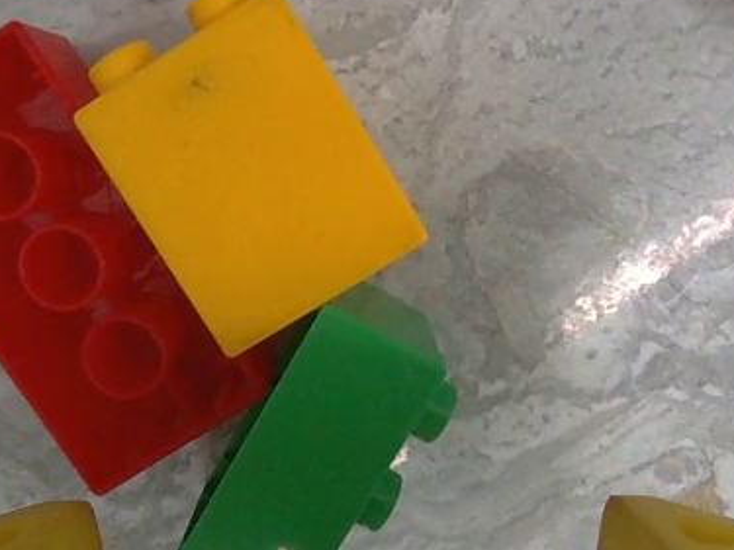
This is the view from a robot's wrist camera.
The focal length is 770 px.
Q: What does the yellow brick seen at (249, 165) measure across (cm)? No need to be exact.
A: 3 centimeters
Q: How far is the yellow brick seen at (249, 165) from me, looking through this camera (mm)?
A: 99 millimeters
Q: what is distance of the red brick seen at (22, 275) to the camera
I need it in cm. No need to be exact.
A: 11 centimeters
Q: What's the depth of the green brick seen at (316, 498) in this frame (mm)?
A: 107 millimeters
